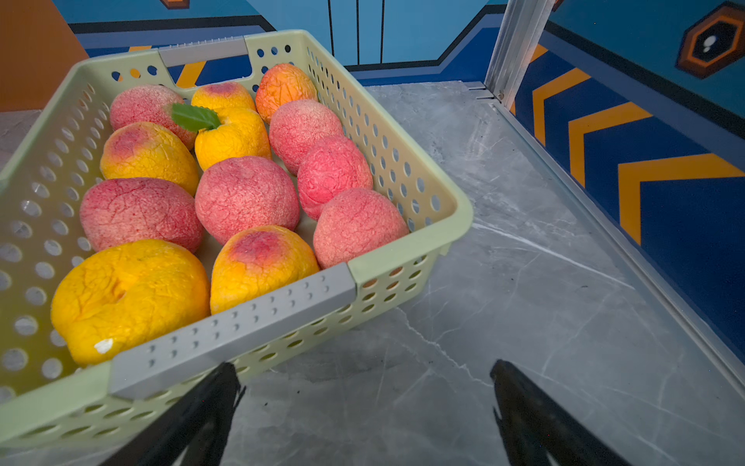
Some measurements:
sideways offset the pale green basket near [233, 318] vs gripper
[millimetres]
45 millimetres to the left.

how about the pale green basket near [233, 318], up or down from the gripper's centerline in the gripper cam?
Up.

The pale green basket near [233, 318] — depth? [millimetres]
90 millimetres.

